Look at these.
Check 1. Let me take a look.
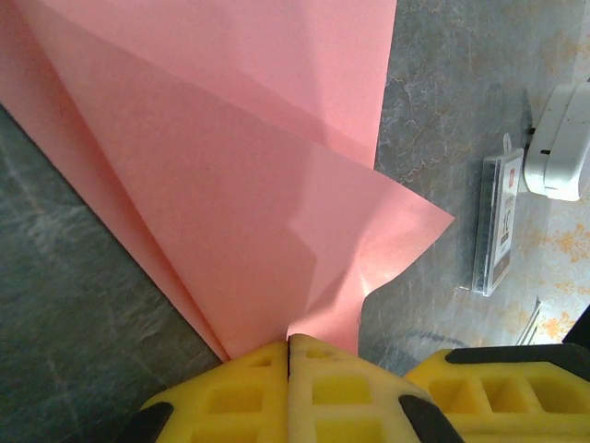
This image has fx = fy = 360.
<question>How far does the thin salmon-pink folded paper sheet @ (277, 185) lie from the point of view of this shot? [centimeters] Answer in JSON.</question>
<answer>{"estimate_cm": 8.0}</answer>
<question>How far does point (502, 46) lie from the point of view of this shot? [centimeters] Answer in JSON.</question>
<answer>{"estimate_cm": 21.2}</answer>
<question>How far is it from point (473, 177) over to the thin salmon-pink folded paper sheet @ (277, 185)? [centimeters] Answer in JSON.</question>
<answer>{"estimate_cm": 16.6}</answer>
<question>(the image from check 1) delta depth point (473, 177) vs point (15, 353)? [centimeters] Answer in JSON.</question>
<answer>{"estimate_cm": 15.4}</answer>
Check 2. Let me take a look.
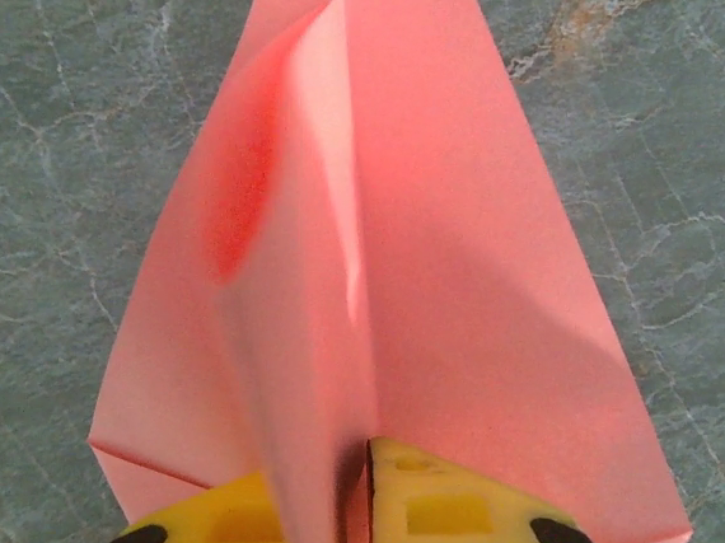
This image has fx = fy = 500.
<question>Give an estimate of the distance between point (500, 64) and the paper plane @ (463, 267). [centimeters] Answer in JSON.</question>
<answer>{"estimate_cm": 4.1}</answer>
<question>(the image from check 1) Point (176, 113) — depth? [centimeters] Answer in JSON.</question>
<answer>{"estimate_cm": 6.1}</answer>
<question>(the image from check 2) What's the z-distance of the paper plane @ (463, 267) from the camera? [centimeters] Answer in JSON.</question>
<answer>{"estimate_cm": 10.0}</answer>
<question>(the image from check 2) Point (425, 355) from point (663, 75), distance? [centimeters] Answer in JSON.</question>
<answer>{"estimate_cm": 7.7}</answer>
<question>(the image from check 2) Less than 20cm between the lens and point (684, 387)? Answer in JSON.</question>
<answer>{"estimate": true}</answer>
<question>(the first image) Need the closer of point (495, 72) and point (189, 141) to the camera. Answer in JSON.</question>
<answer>{"estimate": "point (189, 141)"}</answer>
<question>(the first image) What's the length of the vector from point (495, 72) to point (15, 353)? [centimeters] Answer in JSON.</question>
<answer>{"estimate_cm": 24.6}</answer>
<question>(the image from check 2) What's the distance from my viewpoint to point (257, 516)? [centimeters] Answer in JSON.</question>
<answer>{"estimate_cm": 7.0}</answer>
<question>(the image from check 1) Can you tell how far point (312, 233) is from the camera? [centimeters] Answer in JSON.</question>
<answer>{"estimate_cm": 9.1}</answer>
